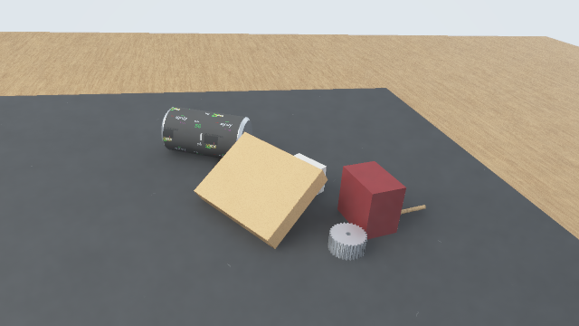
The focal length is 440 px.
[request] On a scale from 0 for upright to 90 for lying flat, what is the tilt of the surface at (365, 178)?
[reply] 89 degrees
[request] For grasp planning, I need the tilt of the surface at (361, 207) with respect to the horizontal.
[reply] 90 degrees
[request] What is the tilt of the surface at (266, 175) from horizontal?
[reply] 34 degrees
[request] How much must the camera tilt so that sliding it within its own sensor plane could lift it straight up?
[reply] 28 degrees
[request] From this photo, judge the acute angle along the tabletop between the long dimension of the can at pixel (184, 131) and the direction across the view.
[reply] 13 degrees
